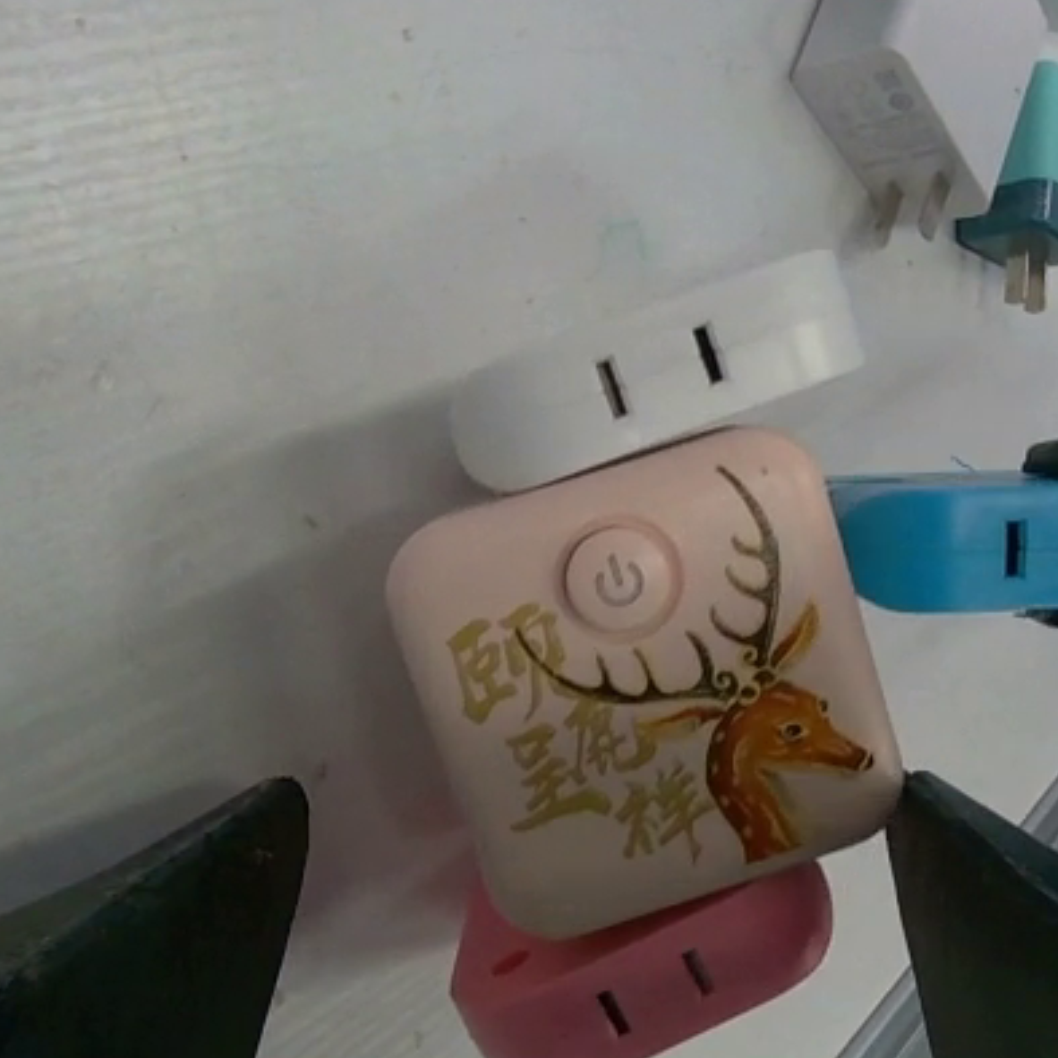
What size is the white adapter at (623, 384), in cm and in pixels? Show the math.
Real size ≈ 5.3 cm
Opposite edges: (453, 443), (850, 308)
Size in the image = √((850 − 453)² + (443 − 308)²) = 419 px
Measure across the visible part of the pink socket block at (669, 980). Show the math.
Real size ≈ 4.9 cm
Opposite edges: (452, 996), (811, 970)
Size in the image = √((811 − 452)² + (996 − 970)²) = 360 px
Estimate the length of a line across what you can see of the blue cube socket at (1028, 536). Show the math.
Real size ≈ 1.7 cm
Opposite edges: (1028, 476), (1028, 608)
Size in the image = 608 − 476 = 132 px
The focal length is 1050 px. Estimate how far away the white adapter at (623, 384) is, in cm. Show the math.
Depth = focal length × real size / size in the image = 1050 × 5.3 / 419 = 13.3 cm
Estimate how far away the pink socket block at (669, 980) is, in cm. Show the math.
Depth = focal length × real size / size in the image = 1050 × 4.9 / 360 = 14.3 cm
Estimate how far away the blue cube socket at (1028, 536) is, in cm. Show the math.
Depth = focal length × real size / size in the image = 1050 × 1.7 / 132 = 13.5 cm
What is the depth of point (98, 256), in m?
0.136
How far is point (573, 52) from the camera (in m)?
0.189
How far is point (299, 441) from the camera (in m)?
0.159
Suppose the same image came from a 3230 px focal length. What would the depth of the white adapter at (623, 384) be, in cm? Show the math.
Depth = focal length × real size / size in the image = 3230 × 5.3 / 419 = 40.9 cm
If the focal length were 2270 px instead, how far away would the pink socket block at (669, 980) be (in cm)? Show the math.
Depth = focal length × real size / size in the image = 2270 × 4.9 / 360 = 30.9 cm
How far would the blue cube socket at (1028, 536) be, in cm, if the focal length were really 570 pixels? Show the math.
Depth = focal length × real size / size in the image = 570 × 1.7 / 132 = 7.3 cm
